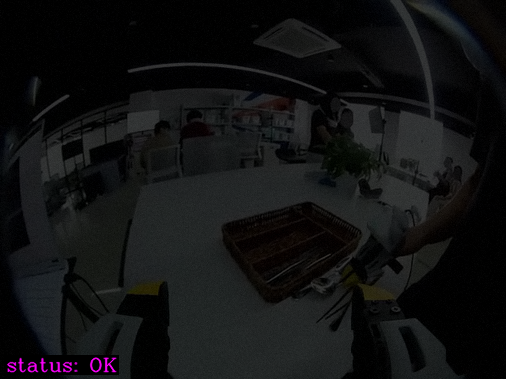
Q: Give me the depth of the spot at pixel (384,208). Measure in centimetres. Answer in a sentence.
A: The distance from the camera to the spot at pixel (384,208) is 68.9 cm.
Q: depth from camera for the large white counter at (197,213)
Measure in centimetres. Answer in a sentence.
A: The distance between the lens and the large white counter at (197,213) is 58.7 cm.
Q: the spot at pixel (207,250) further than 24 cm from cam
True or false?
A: True.
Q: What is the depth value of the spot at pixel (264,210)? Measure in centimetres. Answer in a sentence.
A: Looking through the camera, the spot at pixel (264,210) is about 64.0 cm away.
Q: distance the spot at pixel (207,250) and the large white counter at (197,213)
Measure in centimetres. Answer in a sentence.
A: Taking depth into account, the spot at pixel (207,250) and the large white counter at (197,213) are 21.4 cm apart.
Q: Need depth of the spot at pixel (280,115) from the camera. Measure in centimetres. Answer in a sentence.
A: From the viewpoint of this photo, the spot at pixel (280,115) is 491.8 cm away.
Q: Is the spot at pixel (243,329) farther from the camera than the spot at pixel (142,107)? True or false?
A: False.
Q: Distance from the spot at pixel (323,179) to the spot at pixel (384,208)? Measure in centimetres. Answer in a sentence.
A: The straight-line distance between the spot at pixel (384,208) and the spot at pixel (323,179) is 41.9 cm.
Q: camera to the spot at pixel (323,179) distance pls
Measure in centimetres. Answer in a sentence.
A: Along the camera's viewing axis, the spot at pixel (323,179) is 98.1 cm out.
